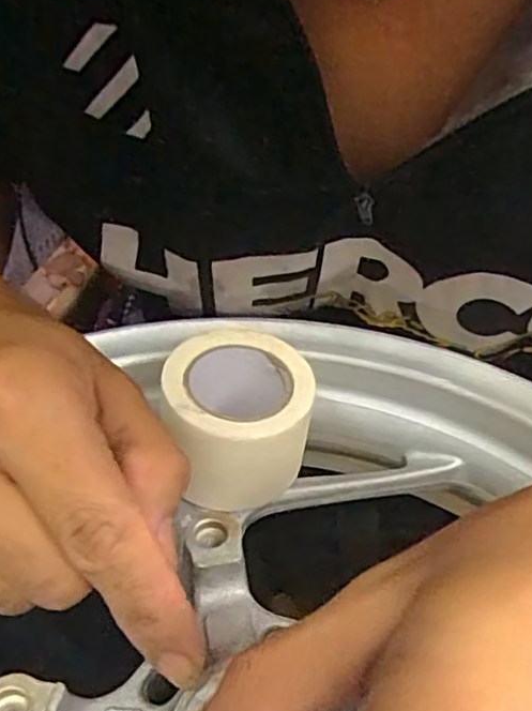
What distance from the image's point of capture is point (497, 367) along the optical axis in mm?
299

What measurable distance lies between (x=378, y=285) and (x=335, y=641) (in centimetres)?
18.5

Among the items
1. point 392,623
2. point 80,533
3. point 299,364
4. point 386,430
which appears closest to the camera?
point 392,623

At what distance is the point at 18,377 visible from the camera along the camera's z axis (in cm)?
16.8

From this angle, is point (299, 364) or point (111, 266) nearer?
point (299, 364)

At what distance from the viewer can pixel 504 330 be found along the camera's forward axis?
0.28m

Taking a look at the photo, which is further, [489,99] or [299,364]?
[299,364]

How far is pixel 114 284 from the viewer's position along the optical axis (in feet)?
1.51

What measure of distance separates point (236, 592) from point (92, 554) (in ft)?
0.20

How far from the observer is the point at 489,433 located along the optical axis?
292mm

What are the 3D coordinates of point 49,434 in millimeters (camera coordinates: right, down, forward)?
(-52, 19, 167)

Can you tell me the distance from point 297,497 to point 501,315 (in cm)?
11.4

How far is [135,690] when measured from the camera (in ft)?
0.61

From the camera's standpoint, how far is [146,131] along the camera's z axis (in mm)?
260

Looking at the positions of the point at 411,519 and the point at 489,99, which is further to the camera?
the point at 411,519

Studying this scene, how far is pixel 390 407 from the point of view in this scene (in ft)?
1.02

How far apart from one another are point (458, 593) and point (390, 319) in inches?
7.88

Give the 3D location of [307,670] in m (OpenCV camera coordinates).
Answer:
(0.008, 0.064, 0.135)

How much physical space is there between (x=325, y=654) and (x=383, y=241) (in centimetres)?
17.2

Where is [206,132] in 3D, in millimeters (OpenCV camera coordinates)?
(-21, -78, 247)

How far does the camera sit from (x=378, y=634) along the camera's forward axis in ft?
0.43

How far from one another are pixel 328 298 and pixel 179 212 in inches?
3.14

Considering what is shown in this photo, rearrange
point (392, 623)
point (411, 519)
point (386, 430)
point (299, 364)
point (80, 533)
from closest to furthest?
point (392, 623), point (80, 533), point (299, 364), point (386, 430), point (411, 519)
